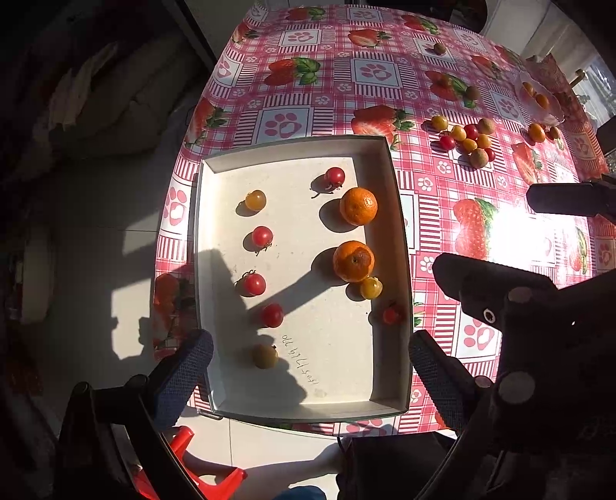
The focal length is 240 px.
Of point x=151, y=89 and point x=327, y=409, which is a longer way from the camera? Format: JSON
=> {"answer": "point x=151, y=89"}
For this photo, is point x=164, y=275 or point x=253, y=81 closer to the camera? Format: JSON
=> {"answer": "point x=164, y=275"}
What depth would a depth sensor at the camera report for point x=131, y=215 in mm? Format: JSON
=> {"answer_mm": 924}
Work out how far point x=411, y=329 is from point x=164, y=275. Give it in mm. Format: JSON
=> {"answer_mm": 268}
